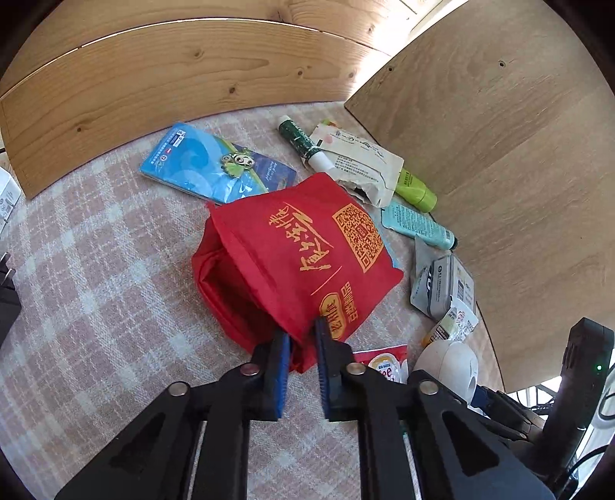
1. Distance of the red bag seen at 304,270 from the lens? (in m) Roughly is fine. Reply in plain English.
Judging by eye, the red bag seen at 304,270 is 0.10 m from the camera.
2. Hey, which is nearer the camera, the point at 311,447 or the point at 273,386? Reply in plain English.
The nearer to the camera, of the point at 311,447 and the point at 273,386, is the point at 273,386.
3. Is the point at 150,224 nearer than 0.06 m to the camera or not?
Nope
